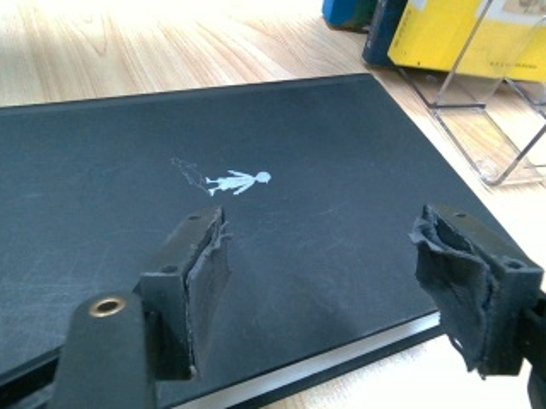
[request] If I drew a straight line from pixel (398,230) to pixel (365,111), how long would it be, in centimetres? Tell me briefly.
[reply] The estimated distance from pixel (365,111) to pixel (398,230) is 7.7 cm.
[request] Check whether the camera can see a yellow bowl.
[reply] Nope.
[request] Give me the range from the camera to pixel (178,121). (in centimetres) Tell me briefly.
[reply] The range from the camera to pixel (178,121) is 17.7 cm.
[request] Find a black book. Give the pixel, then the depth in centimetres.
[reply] (144,196), 14.8 cm
